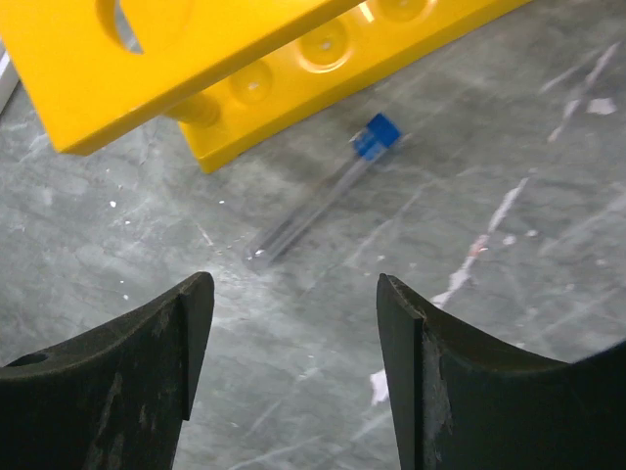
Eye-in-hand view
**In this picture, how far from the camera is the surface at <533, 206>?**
169 millimeters

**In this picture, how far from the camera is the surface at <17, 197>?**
203 millimeters

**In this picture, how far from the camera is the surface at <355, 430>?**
194 millimeters

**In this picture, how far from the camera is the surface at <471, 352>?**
78 millimeters

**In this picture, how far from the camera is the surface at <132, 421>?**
88 millimeters

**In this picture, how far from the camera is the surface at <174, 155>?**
188 millimeters

